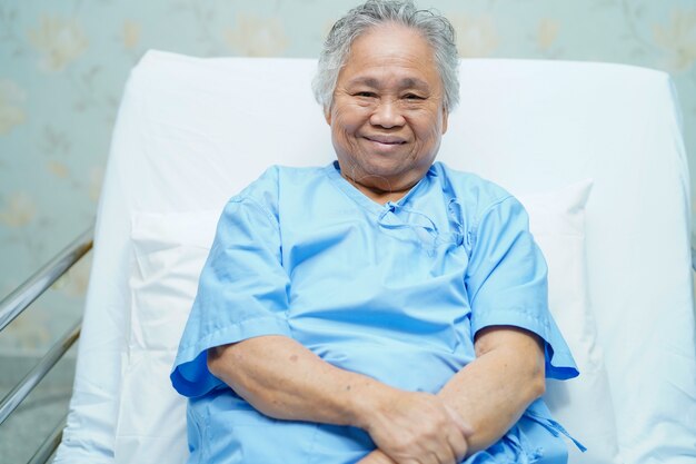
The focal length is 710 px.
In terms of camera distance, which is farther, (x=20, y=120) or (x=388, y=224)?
(x=20, y=120)

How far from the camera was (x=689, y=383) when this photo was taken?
4.49ft

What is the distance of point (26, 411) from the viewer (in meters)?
2.25

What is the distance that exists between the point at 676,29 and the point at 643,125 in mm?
494

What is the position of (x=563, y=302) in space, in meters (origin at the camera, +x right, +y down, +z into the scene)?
(0.41, 0.13, 1.35)

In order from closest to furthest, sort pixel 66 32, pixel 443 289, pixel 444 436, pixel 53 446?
1. pixel 444 436
2. pixel 443 289
3. pixel 53 446
4. pixel 66 32

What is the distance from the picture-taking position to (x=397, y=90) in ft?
4.15

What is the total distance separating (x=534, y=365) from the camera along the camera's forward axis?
110 cm

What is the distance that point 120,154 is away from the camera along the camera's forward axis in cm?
160

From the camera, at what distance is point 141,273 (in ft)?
4.65

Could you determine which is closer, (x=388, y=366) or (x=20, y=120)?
(x=388, y=366)

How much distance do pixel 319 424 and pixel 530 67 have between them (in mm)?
1034

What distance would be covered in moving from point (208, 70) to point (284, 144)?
27 centimetres

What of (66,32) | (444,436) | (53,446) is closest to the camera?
(444,436)

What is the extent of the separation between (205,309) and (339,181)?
1.21 ft

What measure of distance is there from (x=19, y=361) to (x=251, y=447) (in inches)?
62.8

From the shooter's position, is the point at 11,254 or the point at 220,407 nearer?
the point at 220,407

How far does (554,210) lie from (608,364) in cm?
32

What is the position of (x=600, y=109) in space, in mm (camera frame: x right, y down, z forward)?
(576, -278, 1613)

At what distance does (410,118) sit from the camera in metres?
1.27

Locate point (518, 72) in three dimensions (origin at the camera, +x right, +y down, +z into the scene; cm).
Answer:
(40, -37, 166)

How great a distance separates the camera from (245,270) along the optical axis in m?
1.13

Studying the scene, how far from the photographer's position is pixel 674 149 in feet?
5.16
